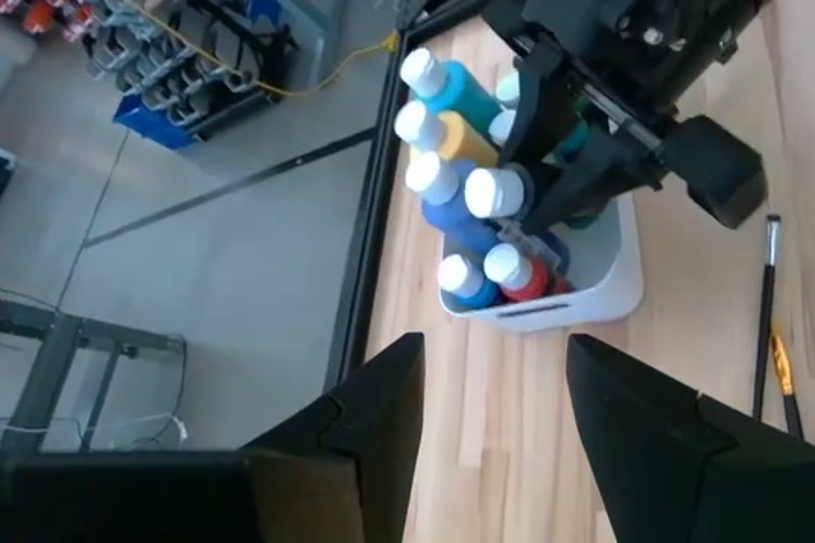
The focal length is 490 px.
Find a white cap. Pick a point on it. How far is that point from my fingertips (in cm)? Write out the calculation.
Where the fingertips would meet: at (499, 359), depth ≈ 11.0 cm
White cap: at (496, 186), depth ≈ 27.4 cm
Ahead = object depth - fingertip depth = 27.4 - 11.0 = 16.4 cm
Right of the fingertips ≈ 1.3 cm
Down from the fingertips ≈ -6.8 cm
Straight-line distance = √(ahead² + right² + down²) = √(16.4² + 1.3² + (-6.8)²) = 17.8 cm
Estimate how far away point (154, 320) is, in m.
2.794
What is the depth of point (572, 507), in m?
0.347
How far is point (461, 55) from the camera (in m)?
0.597
